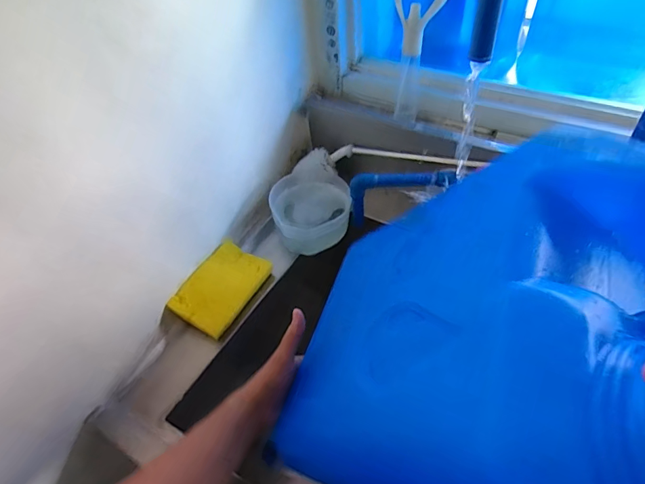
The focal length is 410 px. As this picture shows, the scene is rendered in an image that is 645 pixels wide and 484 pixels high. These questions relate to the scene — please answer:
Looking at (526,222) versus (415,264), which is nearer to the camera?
(526,222)

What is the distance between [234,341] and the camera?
648mm

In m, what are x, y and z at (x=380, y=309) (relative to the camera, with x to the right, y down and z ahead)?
(0.058, 0.068, 0.416)

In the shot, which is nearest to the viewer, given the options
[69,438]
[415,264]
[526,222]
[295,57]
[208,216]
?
[526,222]

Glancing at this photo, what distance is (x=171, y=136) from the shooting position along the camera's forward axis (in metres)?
0.53

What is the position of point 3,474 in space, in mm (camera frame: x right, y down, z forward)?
(-342, 248, 448)

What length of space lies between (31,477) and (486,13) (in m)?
0.67

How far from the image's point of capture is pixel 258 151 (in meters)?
0.72

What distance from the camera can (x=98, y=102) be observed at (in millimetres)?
409

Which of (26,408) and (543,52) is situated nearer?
(26,408)

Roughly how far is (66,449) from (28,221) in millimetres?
327

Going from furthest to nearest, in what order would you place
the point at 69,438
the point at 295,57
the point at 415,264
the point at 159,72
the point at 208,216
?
the point at 295,57 → the point at 208,216 → the point at 69,438 → the point at 159,72 → the point at 415,264

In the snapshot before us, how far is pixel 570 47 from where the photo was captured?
74.6cm

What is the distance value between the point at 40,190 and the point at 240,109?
13.02 inches

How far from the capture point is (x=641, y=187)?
30.6cm

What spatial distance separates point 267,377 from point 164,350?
228 mm

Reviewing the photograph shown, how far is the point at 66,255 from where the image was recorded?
1.414ft

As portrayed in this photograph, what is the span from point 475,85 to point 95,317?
48.8 cm

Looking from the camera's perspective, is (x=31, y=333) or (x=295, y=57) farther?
(x=295, y=57)

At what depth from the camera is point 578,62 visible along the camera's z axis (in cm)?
75.2

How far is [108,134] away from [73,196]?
0.07 m

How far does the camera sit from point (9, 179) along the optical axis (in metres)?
0.35

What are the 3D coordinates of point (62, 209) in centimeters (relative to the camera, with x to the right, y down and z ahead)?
(-25.6, -3.2, 40.8)
